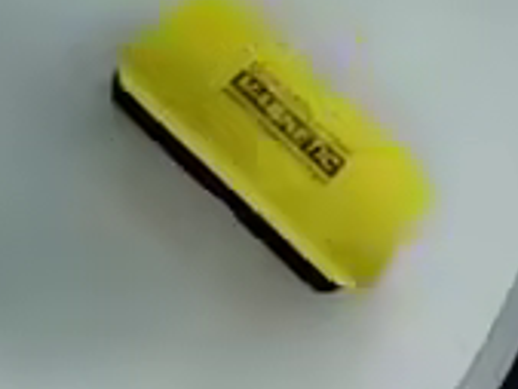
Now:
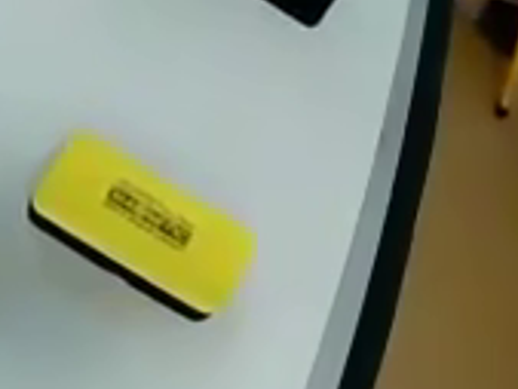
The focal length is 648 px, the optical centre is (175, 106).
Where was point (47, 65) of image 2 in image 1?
out of view
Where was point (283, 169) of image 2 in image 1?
[476, 100]
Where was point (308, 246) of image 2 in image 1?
[488, 212]
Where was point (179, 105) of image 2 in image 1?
out of view
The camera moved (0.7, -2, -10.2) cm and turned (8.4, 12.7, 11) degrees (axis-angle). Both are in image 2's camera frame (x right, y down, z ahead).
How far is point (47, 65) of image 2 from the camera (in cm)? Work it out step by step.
In image 1: out of view, so can't triangulate
Estimated depth: about 37.9 cm
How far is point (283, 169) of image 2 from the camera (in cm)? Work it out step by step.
In image 1: (476, 100)
Lens distortion: too large to triangulate
Estimated depth: about 38.9 cm
